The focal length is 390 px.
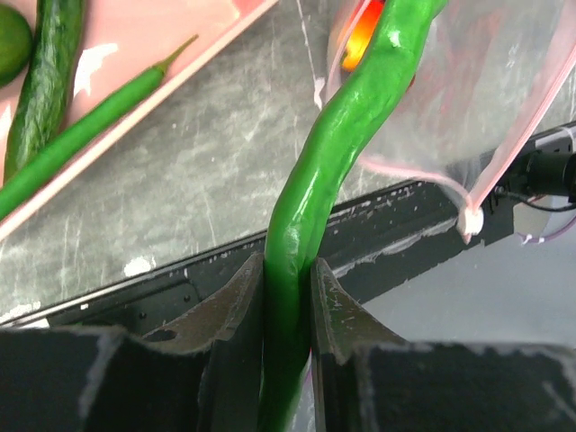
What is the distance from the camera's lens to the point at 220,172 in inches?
14.60

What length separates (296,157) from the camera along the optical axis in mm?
402

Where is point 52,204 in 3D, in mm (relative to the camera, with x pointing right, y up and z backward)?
(-188, 9, -318)

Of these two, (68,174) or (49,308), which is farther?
(49,308)

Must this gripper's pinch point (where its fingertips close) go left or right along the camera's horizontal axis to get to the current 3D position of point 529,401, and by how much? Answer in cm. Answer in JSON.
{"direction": "right", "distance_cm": 1.8}

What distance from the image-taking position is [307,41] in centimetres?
39.0

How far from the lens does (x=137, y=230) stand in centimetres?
34.7

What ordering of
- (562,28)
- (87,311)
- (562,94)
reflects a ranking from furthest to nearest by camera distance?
(562,94), (87,311), (562,28)

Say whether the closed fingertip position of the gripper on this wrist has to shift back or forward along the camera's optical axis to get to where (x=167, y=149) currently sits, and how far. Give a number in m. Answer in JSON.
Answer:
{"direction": "forward", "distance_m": 0.199}

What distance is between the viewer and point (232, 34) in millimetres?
277

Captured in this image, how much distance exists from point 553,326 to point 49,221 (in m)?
0.76

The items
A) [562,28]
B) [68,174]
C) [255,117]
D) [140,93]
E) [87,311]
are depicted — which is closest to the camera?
[562,28]

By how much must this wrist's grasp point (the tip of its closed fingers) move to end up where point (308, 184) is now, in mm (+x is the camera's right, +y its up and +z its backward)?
(6, 29, 19)

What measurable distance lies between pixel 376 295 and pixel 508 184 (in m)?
0.26

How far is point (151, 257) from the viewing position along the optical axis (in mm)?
355

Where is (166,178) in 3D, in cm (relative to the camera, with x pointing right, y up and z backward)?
(-10.8, 3.3, -35.1)

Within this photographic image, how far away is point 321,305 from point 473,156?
0.17 meters

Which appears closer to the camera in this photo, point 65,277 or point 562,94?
point 65,277

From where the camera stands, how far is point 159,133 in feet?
1.13

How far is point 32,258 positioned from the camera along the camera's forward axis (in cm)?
31.7

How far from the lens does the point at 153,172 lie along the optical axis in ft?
1.14

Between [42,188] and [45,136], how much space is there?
0.150 feet

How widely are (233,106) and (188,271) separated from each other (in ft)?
0.53

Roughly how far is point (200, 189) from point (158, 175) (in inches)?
1.51

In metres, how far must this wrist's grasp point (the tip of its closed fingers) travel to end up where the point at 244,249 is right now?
0.24

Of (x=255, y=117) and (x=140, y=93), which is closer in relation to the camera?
(x=140, y=93)

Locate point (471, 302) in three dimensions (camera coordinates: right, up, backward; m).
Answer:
(0.264, -0.125, -0.544)
